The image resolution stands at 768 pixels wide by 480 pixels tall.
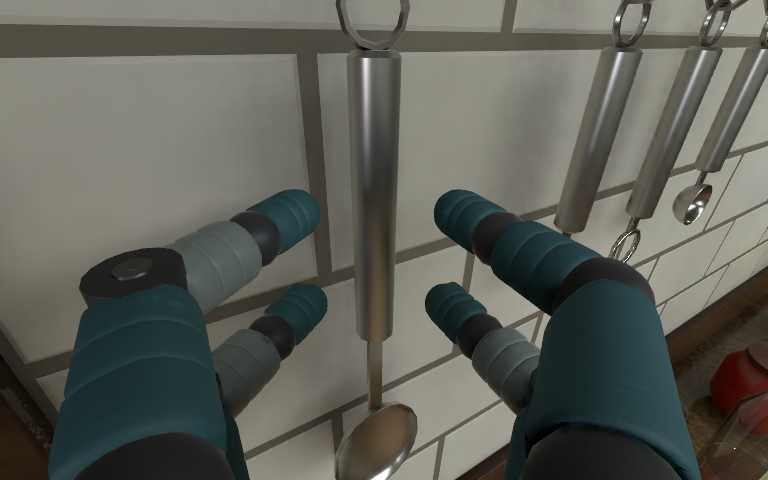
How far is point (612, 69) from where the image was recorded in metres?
0.165

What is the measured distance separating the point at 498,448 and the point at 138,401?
0.482 metres

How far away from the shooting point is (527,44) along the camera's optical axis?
187 millimetres

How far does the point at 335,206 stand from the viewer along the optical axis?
170mm

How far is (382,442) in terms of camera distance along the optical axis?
0.222 metres

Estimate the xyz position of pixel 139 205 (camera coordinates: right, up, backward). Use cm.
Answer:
(-8.7, 1.2, -12.9)

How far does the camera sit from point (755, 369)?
1.777 ft

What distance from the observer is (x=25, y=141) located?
107 mm

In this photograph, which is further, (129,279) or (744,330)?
(744,330)

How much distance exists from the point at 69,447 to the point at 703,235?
0.628 m

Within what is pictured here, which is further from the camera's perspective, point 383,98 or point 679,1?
point 679,1

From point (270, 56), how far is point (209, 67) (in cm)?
2.1

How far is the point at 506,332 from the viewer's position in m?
0.110

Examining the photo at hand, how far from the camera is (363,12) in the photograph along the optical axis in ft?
0.455

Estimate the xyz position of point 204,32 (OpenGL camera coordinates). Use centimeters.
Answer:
(-5.8, 6.7, -11.7)

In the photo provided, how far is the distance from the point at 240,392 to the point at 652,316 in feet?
0.314

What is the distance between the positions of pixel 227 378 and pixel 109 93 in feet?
0.308

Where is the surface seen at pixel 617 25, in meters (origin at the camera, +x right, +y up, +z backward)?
(0.101, 0.093, -0.156)

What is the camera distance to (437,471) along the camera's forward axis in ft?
1.227

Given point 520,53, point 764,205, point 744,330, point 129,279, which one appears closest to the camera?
point 129,279

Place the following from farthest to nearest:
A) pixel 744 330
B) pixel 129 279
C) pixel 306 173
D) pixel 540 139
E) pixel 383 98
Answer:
1. pixel 744 330
2. pixel 540 139
3. pixel 306 173
4. pixel 383 98
5. pixel 129 279

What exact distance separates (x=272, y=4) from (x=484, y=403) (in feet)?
1.189

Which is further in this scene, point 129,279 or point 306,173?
point 306,173
